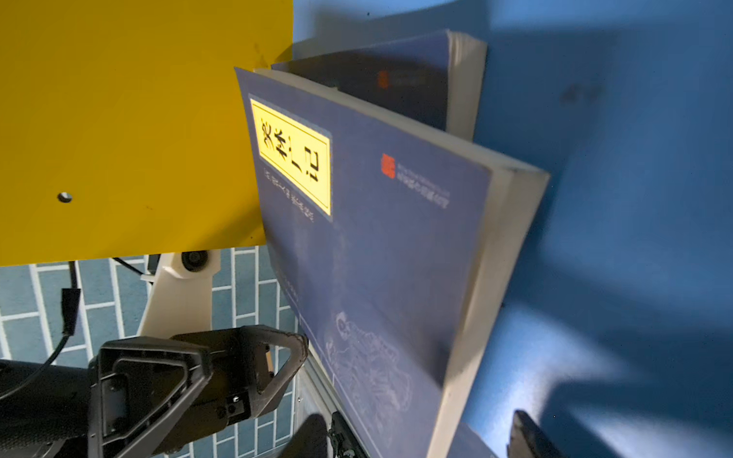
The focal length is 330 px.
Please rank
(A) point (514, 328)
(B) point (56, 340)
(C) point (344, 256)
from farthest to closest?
(B) point (56, 340)
(C) point (344, 256)
(A) point (514, 328)

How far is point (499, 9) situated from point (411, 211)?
63 millimetres

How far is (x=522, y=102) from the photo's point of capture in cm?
8.9

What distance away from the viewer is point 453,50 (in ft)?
0.30

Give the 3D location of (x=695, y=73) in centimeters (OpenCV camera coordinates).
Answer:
(6.3, -2.8, 5.6)

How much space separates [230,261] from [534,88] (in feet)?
2.06

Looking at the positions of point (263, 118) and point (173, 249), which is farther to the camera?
point (173, 249)

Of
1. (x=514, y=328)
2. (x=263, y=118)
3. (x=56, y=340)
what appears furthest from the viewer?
(x=56, y=340)

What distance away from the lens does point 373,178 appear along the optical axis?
9.7 cm

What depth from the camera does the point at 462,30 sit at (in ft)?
0.35

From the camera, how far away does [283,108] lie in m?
0.15

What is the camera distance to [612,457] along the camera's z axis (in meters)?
0.07

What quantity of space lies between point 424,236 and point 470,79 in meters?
0.05

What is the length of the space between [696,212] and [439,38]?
0.242 ft

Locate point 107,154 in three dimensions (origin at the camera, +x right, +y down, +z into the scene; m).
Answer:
(-0.149, -0.041, 0.218)

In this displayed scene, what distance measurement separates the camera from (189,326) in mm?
252

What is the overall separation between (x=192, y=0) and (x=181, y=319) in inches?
7.57

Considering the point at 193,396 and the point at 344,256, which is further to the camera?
the point at 193,396

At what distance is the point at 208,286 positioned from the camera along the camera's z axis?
266 mm

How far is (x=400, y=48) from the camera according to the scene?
10.9 centimetres

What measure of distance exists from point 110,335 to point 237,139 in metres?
0.50

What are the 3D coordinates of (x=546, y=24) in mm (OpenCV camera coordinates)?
(47, -50, 82)

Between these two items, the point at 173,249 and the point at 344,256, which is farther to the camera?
the point at 173,249
